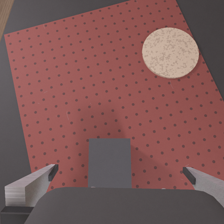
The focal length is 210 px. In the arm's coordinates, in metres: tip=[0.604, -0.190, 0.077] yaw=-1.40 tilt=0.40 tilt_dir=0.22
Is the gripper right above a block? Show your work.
Block: pixel (109, 163)
Spot straight below the gripper: (117, 167)
Error right in the image ≈ -0.010 m
Error up in the image ≈ 0.005 m
Image right, in the arm's axes = (cos(yaw), sin(yaw)) = (cos(-1.40), sin(-1.40)) = (0.170, -0.985)
Image up, in the arm's axes = (-sin(yaw), cos(yaw)) = (0.985, 0.170)
Move = error right × image right + error up × image up = -0.010 × (0.170, -0.985) + 0.005 × (0.985, 0.170) = (0.003, 0.011) m
New position = tip + move = (0.604, -0.190) + (0.003, 0.011) = (0.607, -0.179) m
Distance to move = √(0.003² + 0.011²) = 0.011 m
Lined up (within 0.02 m)? 0.011 < 0.02, so yes
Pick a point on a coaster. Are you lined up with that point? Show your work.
Coaster: pixel (170, 52)
Spot straight below the gripper: (117, 167)
Error right in the image ≈ 0.085 m
Error up in the image ≈ 0.182 m
Image right, in the arm's axes = (cos(yaw), sin(yaw)) = (cos(-1.40), sin(-1.40)) = (0.170, -0.985)
Image up, in the arm's axes = (-sin(yaw), cos(yaw)) = (0.985, 0.170)
Move = error right × image right + error up × image up = 0.085 × (0.170, -0.985) + 0.182 × (0.985, 0.170) = (0.194, -0.053) m
New position = tip + move = (0.604, -0.190) + (0.194, -0.053) = (0.798, -0.243) m
Distance to move = √(0.194² + (-0.053)²) = 0.201 m
Lined up (within 0.02 m)? 0.201 ≥ 0.02, so no
